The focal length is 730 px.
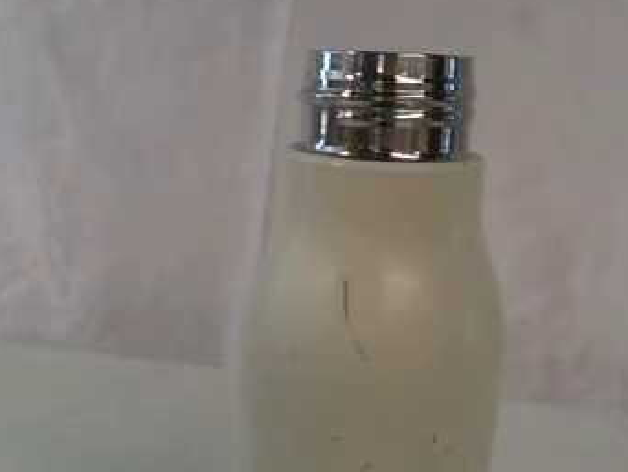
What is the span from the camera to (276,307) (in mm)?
160

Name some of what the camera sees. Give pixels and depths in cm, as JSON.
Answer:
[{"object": "upright thermos", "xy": [377, 423], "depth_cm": 15.0}]

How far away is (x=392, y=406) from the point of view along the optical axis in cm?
14.9

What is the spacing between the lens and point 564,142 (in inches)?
20.85

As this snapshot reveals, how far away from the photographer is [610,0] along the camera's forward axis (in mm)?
507

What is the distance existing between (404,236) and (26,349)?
1.638 feet

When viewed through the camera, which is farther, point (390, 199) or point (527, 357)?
point (527, 357)

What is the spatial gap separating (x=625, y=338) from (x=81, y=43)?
48.0 cm

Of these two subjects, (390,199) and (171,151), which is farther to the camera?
(171,151)

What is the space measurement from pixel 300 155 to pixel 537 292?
43.5cm

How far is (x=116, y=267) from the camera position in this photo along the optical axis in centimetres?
62.0

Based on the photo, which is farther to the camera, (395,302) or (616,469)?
(616,469)

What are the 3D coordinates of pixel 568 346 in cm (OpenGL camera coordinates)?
(19.9, -8.6, -55.8)

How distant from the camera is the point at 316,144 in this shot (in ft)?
0.521

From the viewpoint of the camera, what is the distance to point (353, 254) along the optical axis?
15.1cm

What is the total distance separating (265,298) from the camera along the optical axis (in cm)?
16.5

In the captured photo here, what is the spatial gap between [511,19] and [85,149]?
343mm

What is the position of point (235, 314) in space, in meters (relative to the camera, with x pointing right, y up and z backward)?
(-0.065, -0.067, -0.603)
